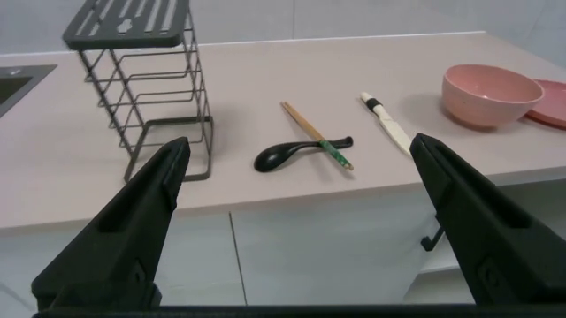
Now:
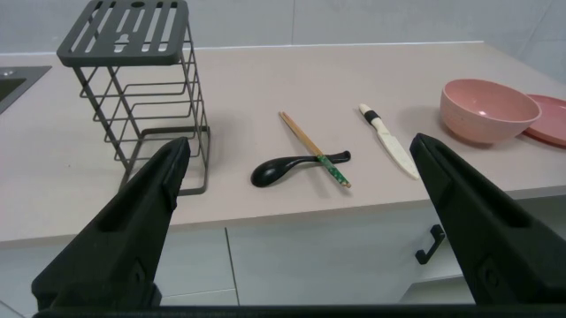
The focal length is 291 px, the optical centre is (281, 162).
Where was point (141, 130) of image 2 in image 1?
[145, 121]
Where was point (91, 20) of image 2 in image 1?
[95, 7]
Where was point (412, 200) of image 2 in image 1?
[415, 182]
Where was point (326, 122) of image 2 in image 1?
[328, 110]
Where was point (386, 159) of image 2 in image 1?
[389, 144]
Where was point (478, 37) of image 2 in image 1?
[479, 27]
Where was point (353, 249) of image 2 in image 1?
[357, 235]
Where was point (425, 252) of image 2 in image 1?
[431, 238]
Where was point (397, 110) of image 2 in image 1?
[399, 98]
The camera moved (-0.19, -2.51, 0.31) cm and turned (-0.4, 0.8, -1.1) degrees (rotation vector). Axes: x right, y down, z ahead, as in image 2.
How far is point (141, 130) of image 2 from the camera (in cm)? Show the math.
Same point in image 1: (145, 121)
Lens distortion: small
With the camera's turn undone = (145, 121) rotated by (0.4, -0.8, 1.1) degrees = (141, 116)
Shift in y = 116 - 130 = -14 px
Pixels from centre = 116 - 162 = -46 px
Depth = (focal length * move down - pixels from centre * move ahead) / shift = (291 * (-2.51) - (-46) * 0.31) / (-14) = (-730.41 - (-14.26)) / (-14) = -716.15 / (-14) = 51.2 cm
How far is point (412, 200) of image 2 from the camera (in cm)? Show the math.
Same point in image 1: (415, 182)
Lens distortion: small
With the camera's turn undone = (415, 182) rotated by (0.4, -0.8, 1.1) degrees = (410, 182)
Shift in y = 182 - 200 = -18 px
Pixels from centre = 182 - 162 = 20 px
Depth = (focal length * move down - pixels from centre * move ahead) / shift = (291 * (-2.51) - 20 * 0.31) / (-18) = (-730.41 - 6.2) / (-18) = -736.61 / (-18) = 40.9 cm
